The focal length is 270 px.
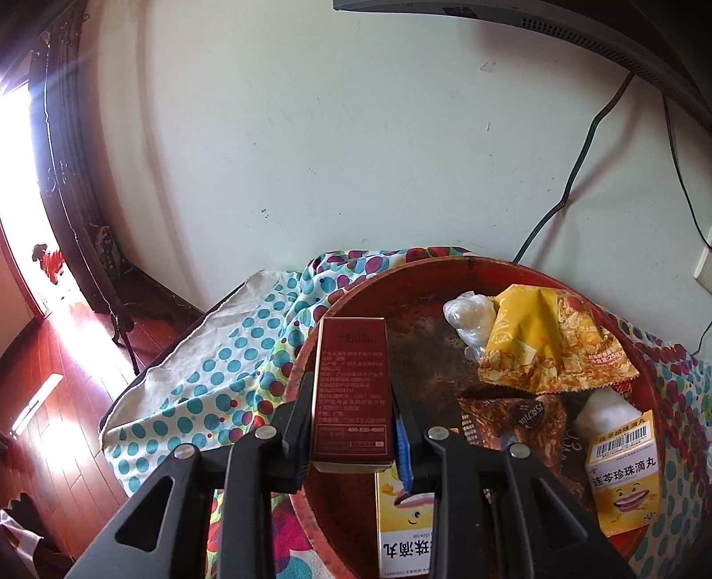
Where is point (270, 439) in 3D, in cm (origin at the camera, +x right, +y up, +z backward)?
(-2.4, -3.8, -7.1)

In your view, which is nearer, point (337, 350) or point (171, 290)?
point (337, 350)

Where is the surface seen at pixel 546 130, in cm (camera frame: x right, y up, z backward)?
(21.4, 19.5, -19.6)

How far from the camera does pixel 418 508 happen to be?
110mm

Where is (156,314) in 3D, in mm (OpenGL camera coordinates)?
(-964, -34, -1105)

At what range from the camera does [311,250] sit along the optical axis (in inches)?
19.48

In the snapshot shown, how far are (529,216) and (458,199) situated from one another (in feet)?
0.309

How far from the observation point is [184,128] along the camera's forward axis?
0.458m

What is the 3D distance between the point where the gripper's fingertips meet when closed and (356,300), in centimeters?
10.8

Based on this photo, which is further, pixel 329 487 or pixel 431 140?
pixel 431 140

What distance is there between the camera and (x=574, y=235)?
24.5cm

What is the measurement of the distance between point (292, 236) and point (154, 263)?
1060 mm

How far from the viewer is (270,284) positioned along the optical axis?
55.2 cm

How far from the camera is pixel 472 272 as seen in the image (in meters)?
0.272

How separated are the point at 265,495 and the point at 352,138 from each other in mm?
390

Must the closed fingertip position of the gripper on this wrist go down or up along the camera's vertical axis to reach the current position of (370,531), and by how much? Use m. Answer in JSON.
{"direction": "down", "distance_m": 0.098}

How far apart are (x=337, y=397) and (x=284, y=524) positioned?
0.112m

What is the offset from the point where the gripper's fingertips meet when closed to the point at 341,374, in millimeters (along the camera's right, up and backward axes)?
(-3, 10, 32)

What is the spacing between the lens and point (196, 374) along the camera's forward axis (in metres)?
0.383

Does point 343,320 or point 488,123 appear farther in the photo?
point 488,123

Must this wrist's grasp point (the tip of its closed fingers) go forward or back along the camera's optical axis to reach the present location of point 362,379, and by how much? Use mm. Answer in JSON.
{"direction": "back", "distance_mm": 34}

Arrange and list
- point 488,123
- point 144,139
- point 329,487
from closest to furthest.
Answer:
point 329,487, point 488,123, point 144,139

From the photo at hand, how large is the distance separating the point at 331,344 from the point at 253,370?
1.081 feet

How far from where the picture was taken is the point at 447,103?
9.42 inches

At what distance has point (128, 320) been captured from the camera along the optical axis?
2.928ft

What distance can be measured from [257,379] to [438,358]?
0.870 feet

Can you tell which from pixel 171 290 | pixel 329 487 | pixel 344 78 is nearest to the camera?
pixel 329 487
